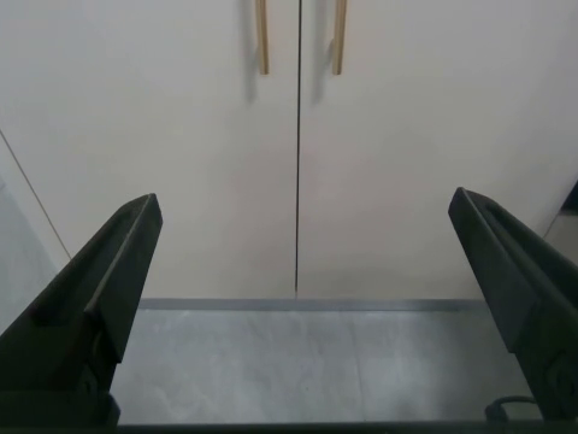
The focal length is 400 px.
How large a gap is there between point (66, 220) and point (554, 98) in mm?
683

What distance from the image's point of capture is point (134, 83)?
44.1cm

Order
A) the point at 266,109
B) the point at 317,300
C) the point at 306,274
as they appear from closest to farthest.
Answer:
the point at 266,109, the point at 306,274, the point at 317,300

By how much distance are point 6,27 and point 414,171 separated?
0.510 metres

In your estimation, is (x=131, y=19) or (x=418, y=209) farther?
(x=418, y=209)

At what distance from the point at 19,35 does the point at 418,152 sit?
1.589 feet

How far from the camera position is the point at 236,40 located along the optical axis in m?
0.412

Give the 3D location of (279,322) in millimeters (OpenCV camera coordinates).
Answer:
(-19, 218, 807)

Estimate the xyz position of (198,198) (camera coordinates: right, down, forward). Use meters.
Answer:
(-0.131, -0.028, 0.558)

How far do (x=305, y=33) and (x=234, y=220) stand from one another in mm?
285

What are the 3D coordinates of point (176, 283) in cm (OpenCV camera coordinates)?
(-20.0, 11.8, 68.3)

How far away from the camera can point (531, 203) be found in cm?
58.3

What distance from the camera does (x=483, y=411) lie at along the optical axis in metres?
0.694

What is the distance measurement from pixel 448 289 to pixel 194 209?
481 mm

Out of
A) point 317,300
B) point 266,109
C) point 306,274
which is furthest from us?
point 317,300

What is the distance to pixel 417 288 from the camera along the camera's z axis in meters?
0.715

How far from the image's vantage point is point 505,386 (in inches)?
28.38

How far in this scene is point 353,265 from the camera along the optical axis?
668 millimetres

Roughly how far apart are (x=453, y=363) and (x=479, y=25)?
605mm

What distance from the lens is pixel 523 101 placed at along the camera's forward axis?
0.472 metres

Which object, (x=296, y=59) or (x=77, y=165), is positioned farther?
(x=77, y=165)

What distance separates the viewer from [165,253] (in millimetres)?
634
